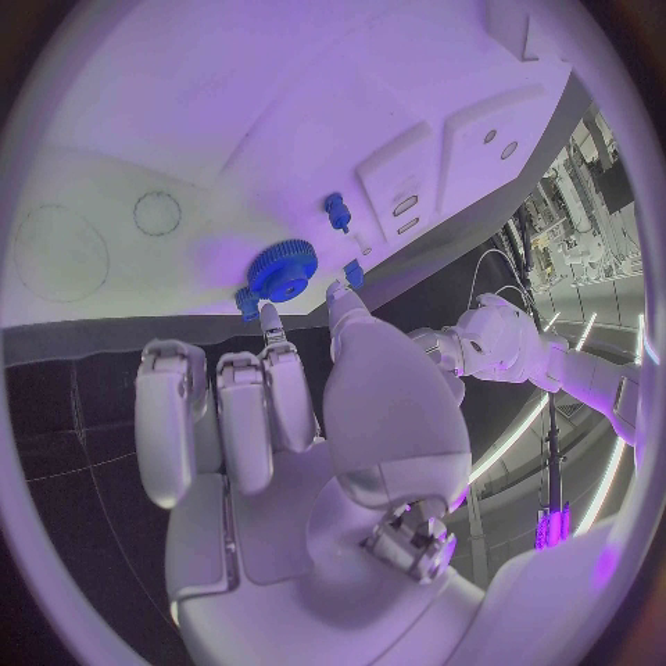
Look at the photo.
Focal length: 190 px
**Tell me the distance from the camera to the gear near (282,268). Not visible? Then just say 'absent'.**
13.6 centimetres

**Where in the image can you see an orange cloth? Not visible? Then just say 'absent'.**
absent

